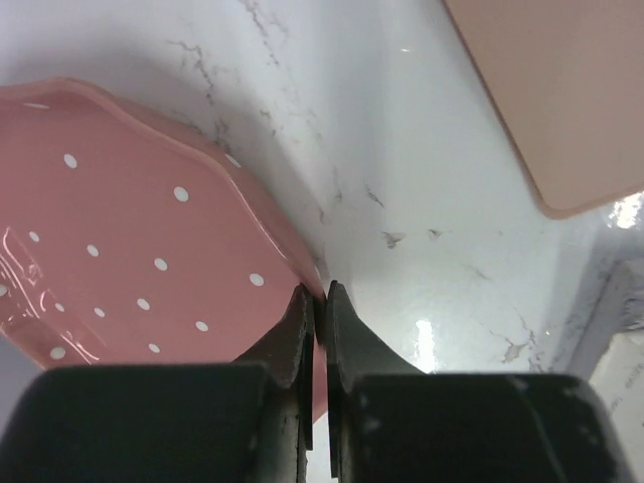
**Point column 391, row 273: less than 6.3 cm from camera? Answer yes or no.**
no

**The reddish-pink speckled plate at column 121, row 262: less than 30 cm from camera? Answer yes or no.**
yes

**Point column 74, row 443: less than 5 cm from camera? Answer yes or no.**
yes

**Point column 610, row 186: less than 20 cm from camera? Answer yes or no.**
yes

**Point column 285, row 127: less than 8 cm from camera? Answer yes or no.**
no

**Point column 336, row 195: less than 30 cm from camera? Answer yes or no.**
yes

